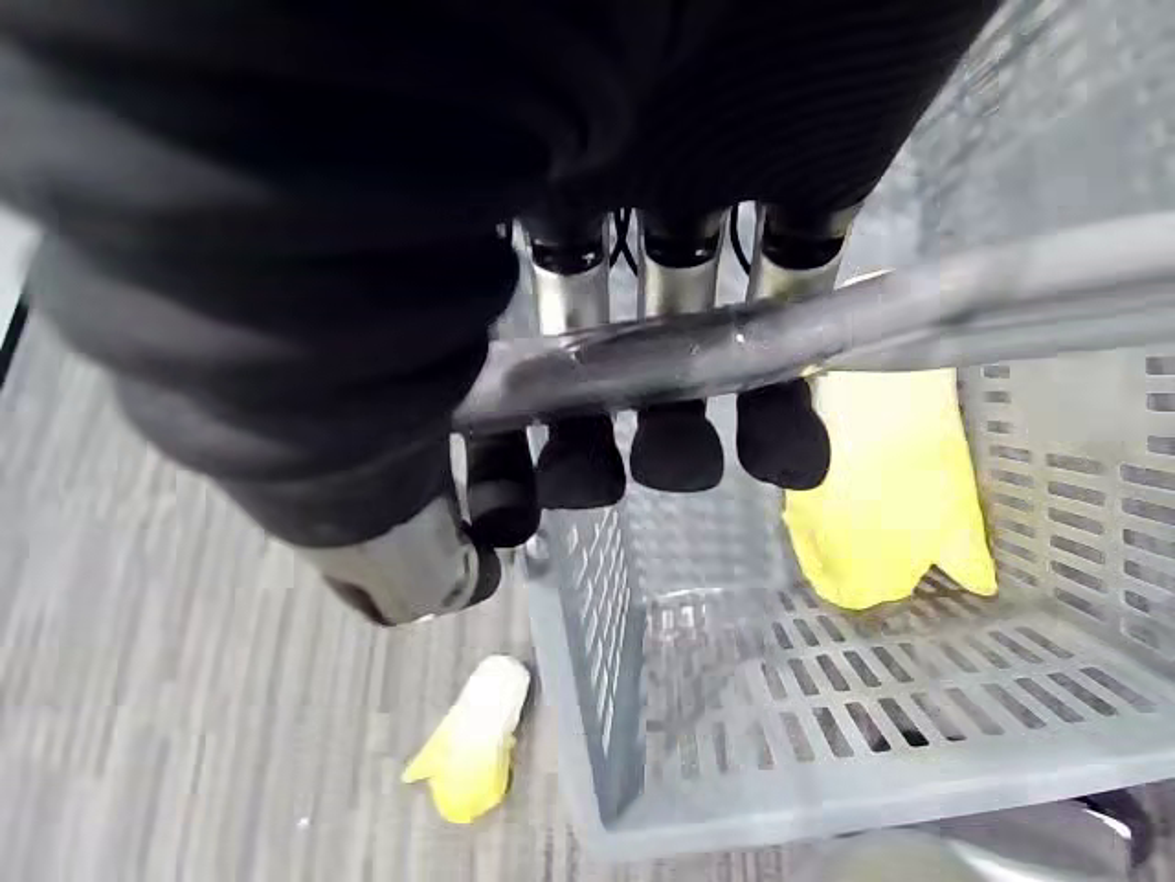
The yellow vegetable near (x=463, y=763) is approximately 0.089 m in width.
The yellow vegetable near (x=463, y=763) and the basket near (x=731, y=712) are 0.463 m apart.
Of the two, the yellow vegetable near (x=463, y=763) and the basket near (x=731, y=712), the farther is the yellow vegetable.
